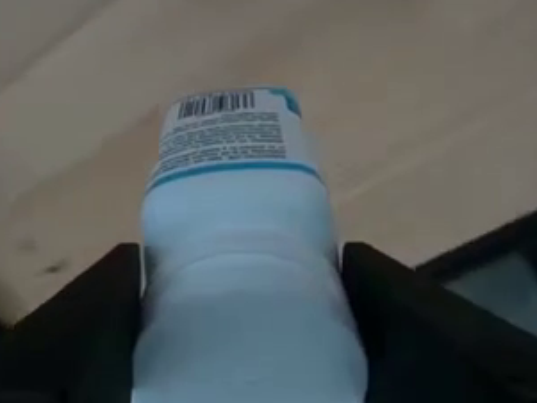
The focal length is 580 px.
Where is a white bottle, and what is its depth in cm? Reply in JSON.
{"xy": [248, 393], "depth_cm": 8.6}
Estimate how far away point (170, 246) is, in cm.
9.8
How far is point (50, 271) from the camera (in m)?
0.33
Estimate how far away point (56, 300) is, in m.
0.08
